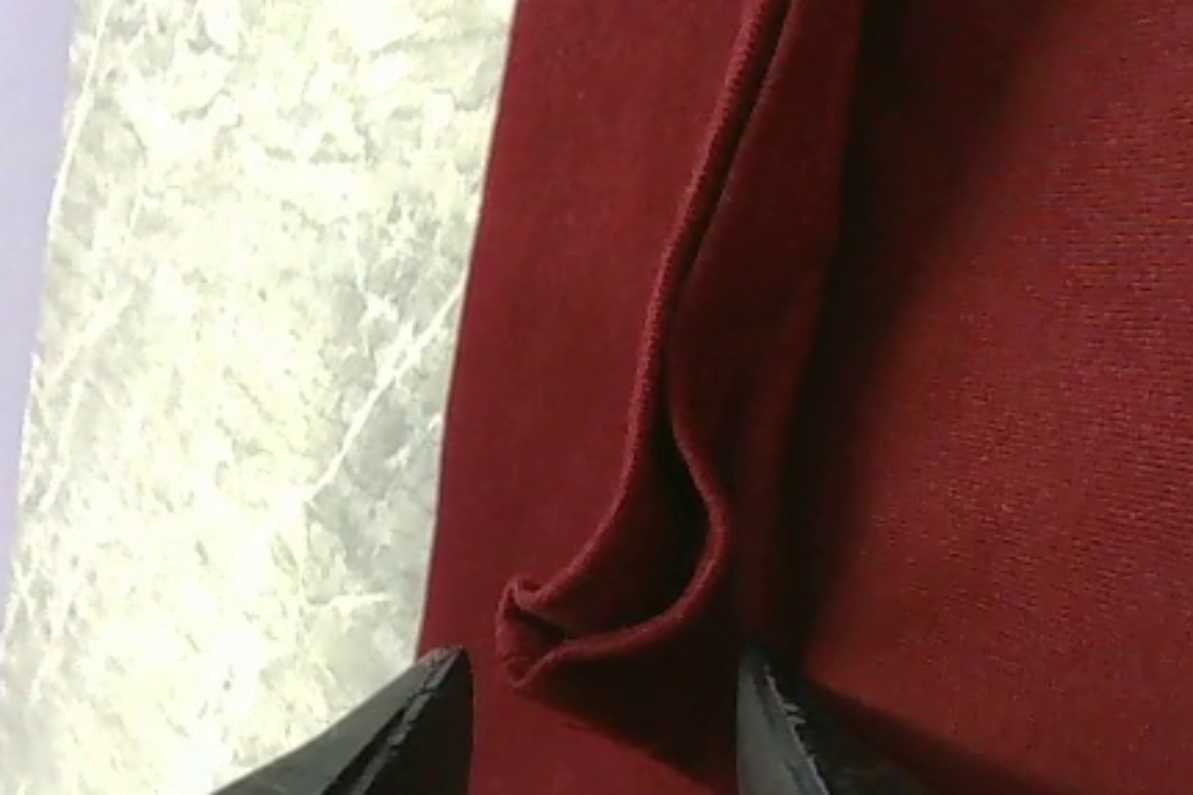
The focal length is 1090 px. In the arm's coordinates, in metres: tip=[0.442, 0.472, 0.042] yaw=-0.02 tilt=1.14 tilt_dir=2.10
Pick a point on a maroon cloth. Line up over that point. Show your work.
Maroon cloth: pixel (989, 275)
Spot straight below the gripper: (600, 675)
Offset right in the picture ≈ 0.054 m
Offset up in the picture ≈ 0.046 m
Picture right, in the arm's axes = (cos(yaw), sin(yaw)) = (cos(-0.02), sin(-0.02)) = (1.000, -0.020)
Picture up, in the arm's axes = (-sin(yaw), cos(yaw)) = (0.020, 1.000)
Move = offset right · picture right + offset up · picture up = 0.054 · (1.000, -0.020) + 0.046 · (0.020, 1.000) = (0.055, 0.045) m
Goal = tip + move = (0.442, 0.472) + (0.055, 0.045) = (0.497, 0.517) m
Length of the move = √(0.055² + 0.045²) = 0.071 m
Lined up before moving (within 0.02 m)? 0.071 ≥ 0.02, so no
